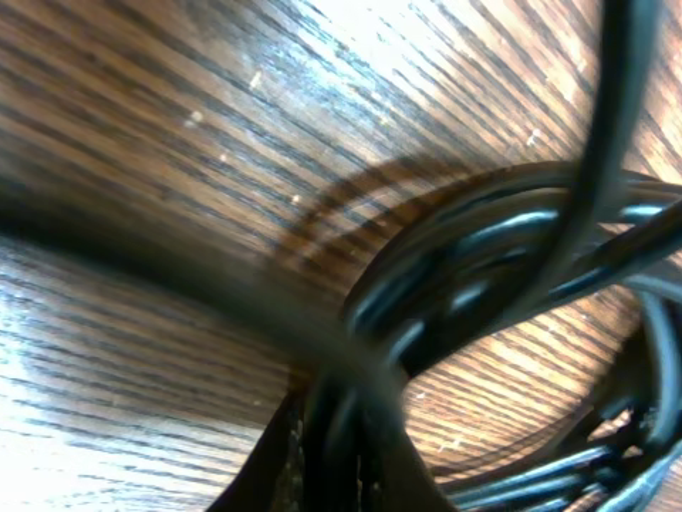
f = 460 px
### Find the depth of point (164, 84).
6.5 cm

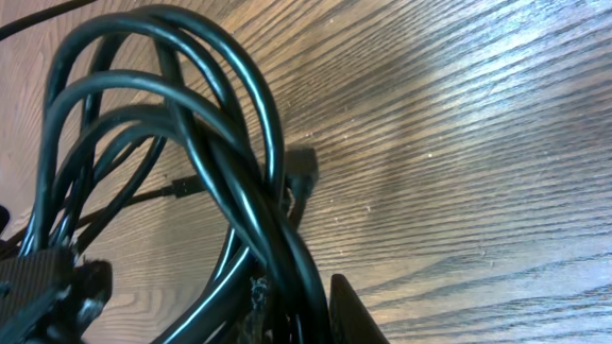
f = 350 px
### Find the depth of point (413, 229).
16.1 cm

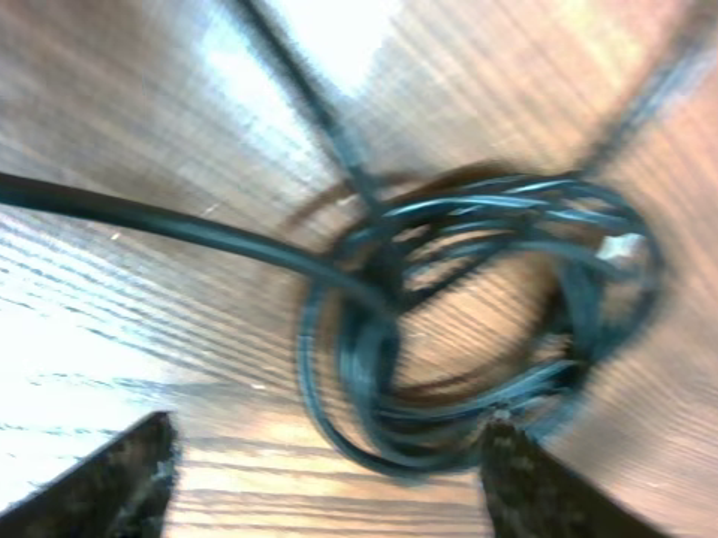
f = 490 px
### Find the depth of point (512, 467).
8.1 cm

